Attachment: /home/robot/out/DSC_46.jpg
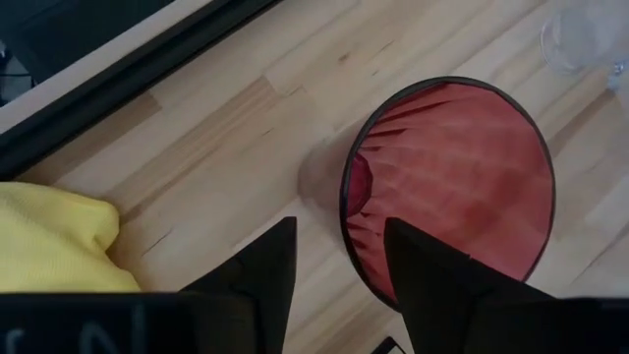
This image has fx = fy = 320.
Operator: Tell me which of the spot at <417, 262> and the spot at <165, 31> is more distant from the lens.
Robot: Looks like the spot at <165, 31>.
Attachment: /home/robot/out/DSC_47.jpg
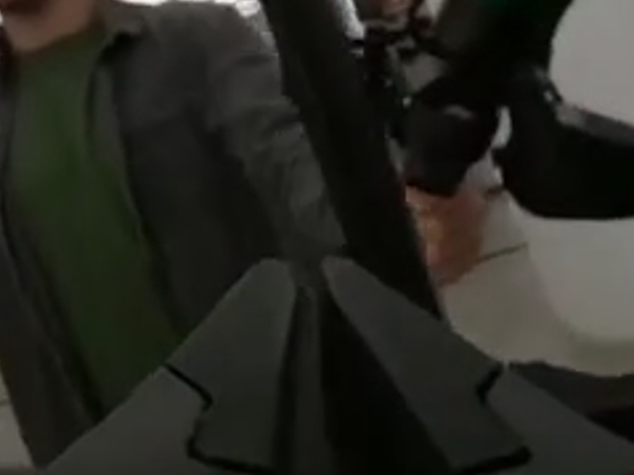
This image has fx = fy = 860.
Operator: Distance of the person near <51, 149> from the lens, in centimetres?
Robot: The person near <51, 149> sits about 93.0 centimeters away.
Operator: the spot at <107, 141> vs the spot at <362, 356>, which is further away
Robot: It would be the spot at <107, 141>.
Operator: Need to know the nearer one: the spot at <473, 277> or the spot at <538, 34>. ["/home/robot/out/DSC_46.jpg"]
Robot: The spot at <473, 277>, I think.
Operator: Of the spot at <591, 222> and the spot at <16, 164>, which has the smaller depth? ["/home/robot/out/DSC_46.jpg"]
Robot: The spot at <16, 164> is in front.
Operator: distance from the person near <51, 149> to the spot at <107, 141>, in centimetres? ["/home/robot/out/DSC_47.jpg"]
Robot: ~6.7 centimeters
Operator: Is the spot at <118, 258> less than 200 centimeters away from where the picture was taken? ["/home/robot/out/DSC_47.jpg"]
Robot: yes
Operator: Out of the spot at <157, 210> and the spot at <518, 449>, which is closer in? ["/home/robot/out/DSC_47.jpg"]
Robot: Should be the spot at <518, 449>.
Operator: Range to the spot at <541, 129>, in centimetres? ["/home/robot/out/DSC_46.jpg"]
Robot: The spot at <541, 129> sits about 31.0 centimeters away.
